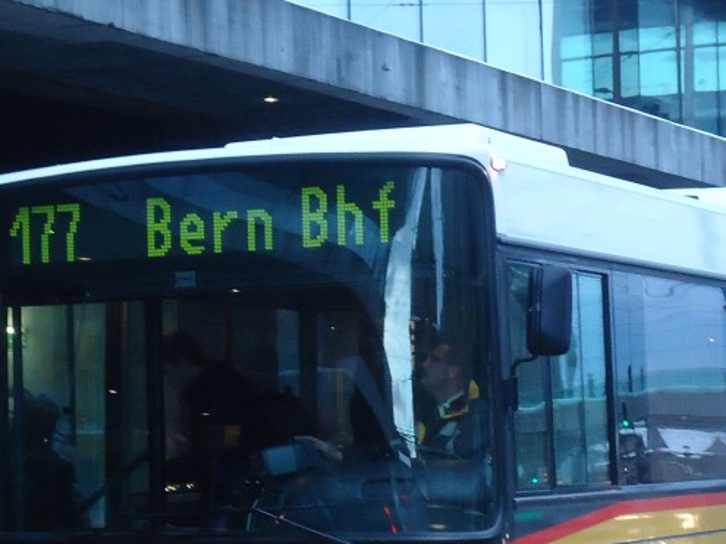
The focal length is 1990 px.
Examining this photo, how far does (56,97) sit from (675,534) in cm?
853

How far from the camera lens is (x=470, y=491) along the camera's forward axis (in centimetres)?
794

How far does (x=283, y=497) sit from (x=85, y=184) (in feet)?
5.63

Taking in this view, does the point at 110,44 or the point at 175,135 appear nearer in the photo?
the point at 110,44

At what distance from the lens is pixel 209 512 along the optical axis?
8.27m

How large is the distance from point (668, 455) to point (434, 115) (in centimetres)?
886

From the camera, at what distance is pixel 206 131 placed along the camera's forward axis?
18.9 m

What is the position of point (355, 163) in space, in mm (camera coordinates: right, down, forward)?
(-29, -444, 8268)

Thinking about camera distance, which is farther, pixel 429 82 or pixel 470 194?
pixel 429 82

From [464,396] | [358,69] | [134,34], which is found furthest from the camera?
[358,69]

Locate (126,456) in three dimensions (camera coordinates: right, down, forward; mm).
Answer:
(-1003, 786, 8481)

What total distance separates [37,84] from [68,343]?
764cm

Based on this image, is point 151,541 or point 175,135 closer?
point 151,541

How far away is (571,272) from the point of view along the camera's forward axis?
8746 millimetres

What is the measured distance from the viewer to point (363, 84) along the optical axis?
54.9 ft

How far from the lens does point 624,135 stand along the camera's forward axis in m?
22.2

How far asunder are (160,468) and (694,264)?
3388 mm

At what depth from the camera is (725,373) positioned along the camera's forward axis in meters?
10.7

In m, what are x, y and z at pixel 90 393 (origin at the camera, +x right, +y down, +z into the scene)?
(-1.18, 0.53, 8.65)

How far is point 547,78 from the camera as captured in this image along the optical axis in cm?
2317

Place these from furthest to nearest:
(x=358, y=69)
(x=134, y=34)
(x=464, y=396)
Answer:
(x=358, y=69), (x=134, y=34), (x=464, y=396)

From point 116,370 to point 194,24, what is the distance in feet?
21.1

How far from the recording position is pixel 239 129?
1873 cm
